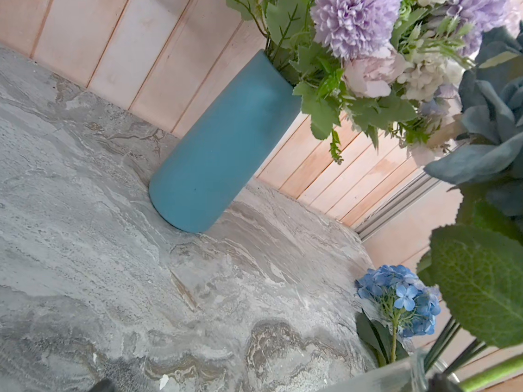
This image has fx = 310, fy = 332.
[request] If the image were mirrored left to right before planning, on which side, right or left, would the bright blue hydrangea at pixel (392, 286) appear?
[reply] Left.
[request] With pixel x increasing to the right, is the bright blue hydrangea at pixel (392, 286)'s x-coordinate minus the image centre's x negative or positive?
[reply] Positive.
